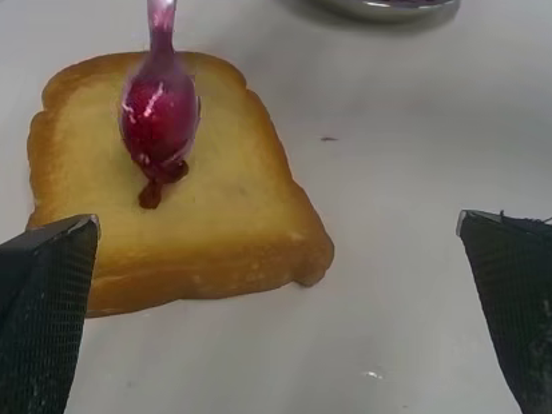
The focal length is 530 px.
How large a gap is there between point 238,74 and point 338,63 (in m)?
0.074

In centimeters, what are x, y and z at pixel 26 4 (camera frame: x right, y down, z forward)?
(-15.2, -12.4, 30.6)

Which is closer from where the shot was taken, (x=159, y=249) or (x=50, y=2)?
(x=159, y=249)

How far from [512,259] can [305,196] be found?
0.422 ft

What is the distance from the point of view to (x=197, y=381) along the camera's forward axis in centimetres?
17.5

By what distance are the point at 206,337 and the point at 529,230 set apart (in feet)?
0.413

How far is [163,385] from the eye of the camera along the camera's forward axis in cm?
17.3

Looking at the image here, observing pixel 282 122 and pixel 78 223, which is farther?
pixel 282 122

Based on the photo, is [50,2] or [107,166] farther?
[50,2]

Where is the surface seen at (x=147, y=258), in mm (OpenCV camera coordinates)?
(-44, 18, 181)

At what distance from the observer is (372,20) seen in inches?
13.14

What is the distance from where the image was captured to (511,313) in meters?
0.089

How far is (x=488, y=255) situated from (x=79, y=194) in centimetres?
15.0

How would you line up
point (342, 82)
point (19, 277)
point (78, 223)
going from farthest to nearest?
point (342, 82)
point (78, 223)
point (19, 277)

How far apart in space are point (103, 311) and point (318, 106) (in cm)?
15.5

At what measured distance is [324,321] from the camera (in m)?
0.197

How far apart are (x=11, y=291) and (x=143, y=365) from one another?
0.385ft

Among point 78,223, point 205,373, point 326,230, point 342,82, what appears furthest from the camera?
point 342,82

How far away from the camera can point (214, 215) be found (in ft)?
0.649

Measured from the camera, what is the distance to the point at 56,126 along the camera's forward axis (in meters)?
0.219

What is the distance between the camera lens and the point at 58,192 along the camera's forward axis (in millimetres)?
195

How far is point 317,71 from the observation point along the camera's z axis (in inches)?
11.75

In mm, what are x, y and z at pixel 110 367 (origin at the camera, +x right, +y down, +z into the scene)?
(-55, 53, 173)
